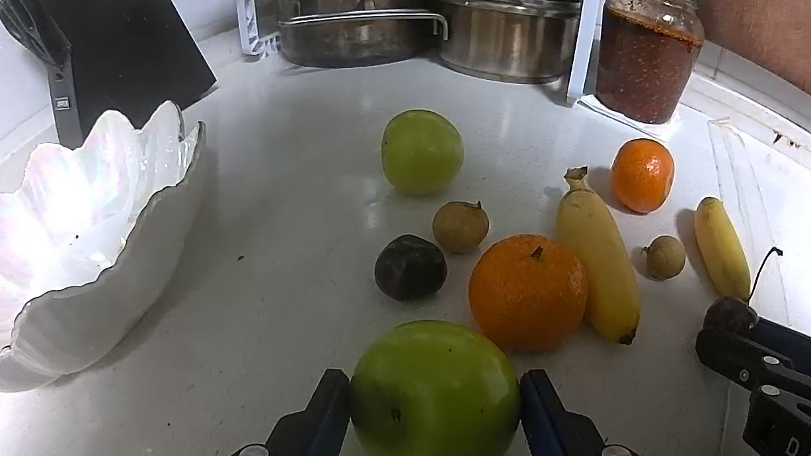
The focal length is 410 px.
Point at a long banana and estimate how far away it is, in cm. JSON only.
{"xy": [587, 227], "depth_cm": 18.3}
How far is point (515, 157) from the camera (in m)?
0.273
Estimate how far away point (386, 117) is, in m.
0.308
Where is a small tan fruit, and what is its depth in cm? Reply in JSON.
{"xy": [459, 227], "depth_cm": 18.8}
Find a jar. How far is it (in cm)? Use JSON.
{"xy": [650, 27], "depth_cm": 26.7}
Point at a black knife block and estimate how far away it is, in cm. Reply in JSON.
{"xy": [121, 51], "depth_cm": 23.3}
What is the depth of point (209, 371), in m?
0.149
